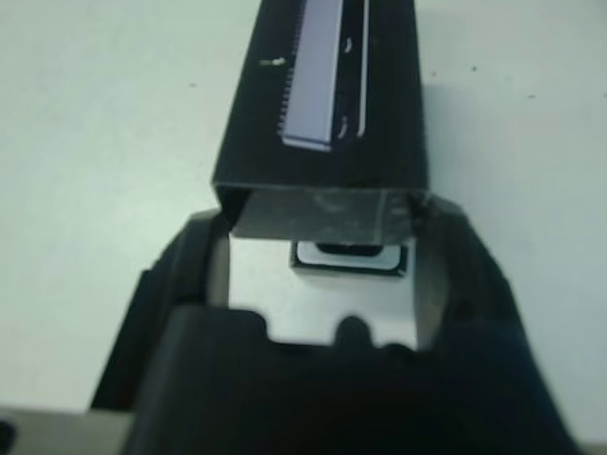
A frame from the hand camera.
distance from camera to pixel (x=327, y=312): 17.7 centimeters.
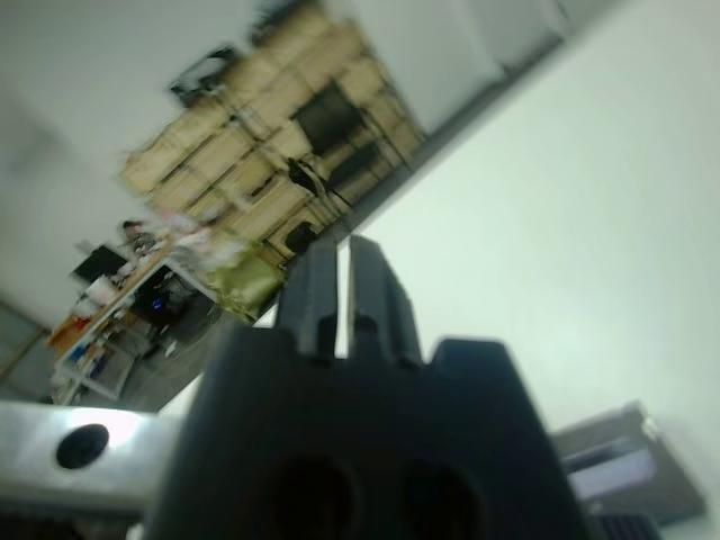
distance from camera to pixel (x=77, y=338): 274.0 centimeters.
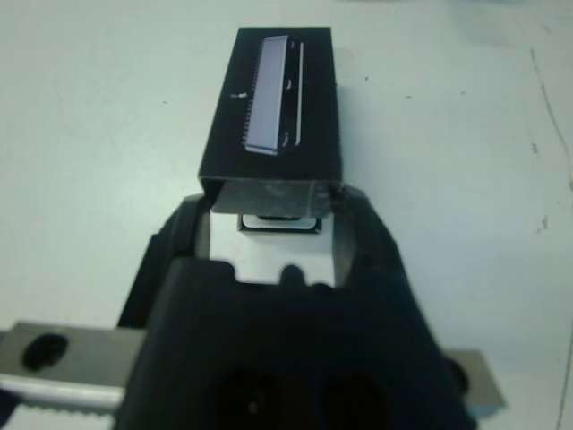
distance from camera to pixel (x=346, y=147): 17.8 centimeters.
